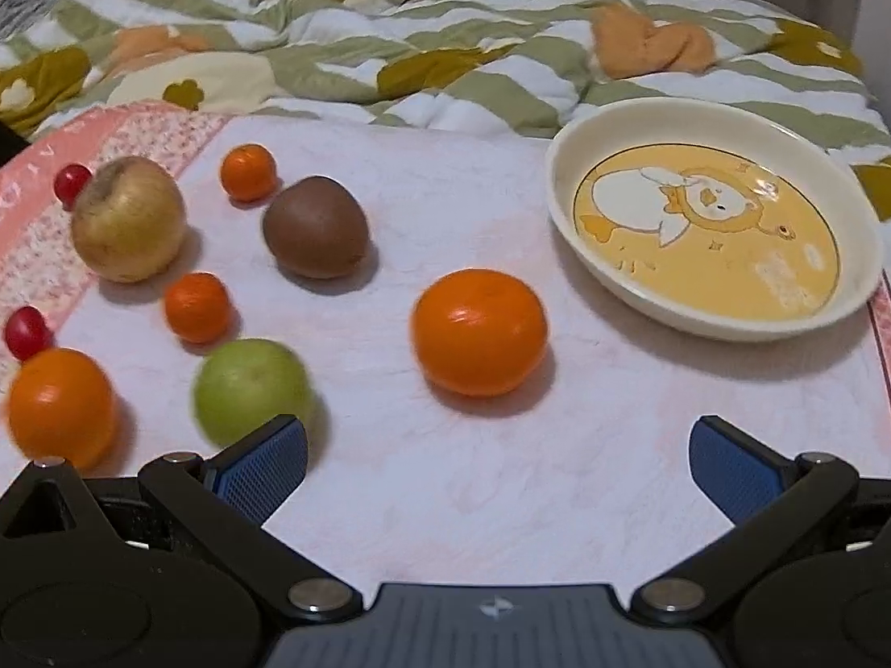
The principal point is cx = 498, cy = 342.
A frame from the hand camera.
In the camera's frame, with x right, y down, z forward, what is the (x, y, z) position of the green apple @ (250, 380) in inches?
Answer:
-3.7, 1.5, 8.5
